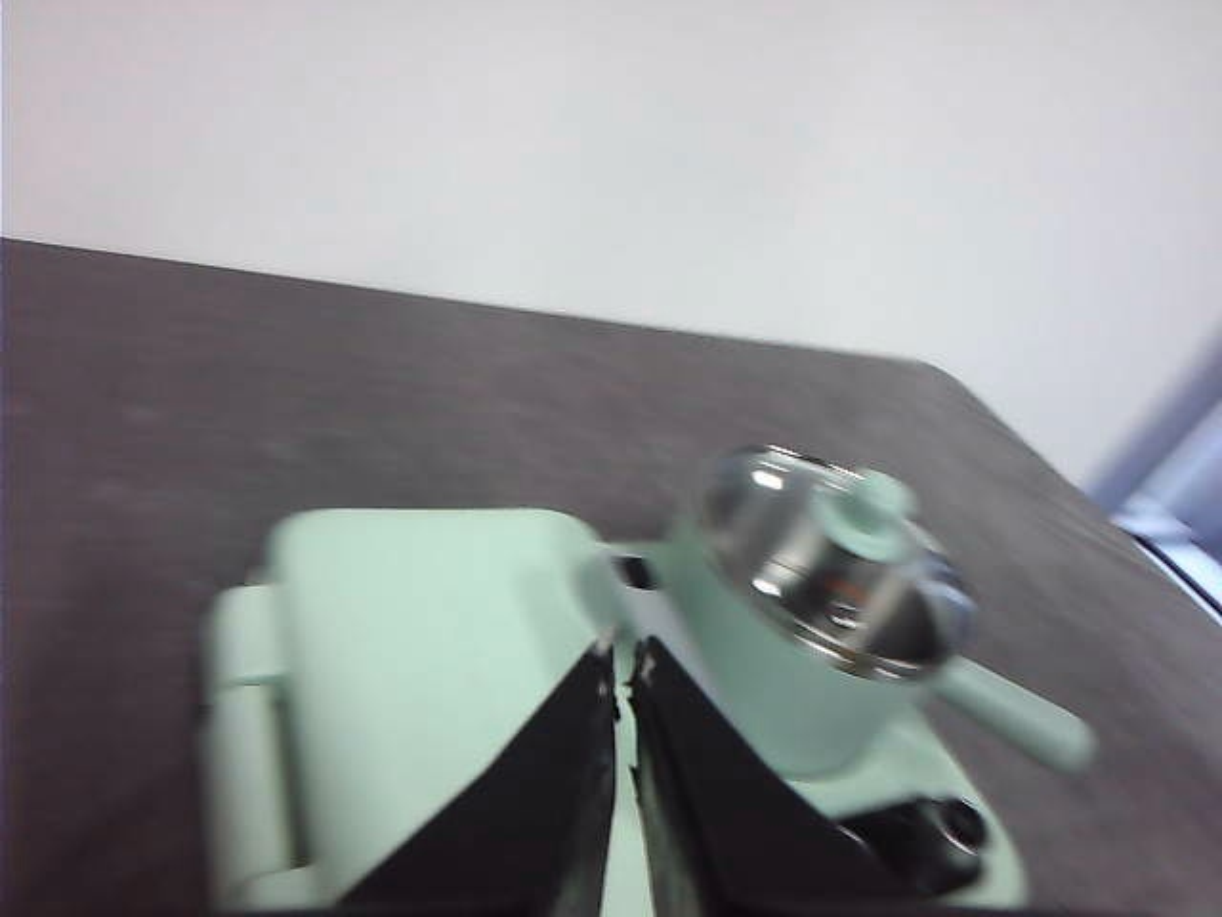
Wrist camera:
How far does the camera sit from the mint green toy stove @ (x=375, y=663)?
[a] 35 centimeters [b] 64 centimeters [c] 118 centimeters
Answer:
[a] 35 centimeters
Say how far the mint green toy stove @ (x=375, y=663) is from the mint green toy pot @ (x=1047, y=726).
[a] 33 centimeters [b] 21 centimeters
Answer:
[a] 33 centimeters
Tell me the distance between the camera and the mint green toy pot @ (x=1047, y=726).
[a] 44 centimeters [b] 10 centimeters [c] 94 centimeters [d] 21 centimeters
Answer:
[a] 44 centimeters
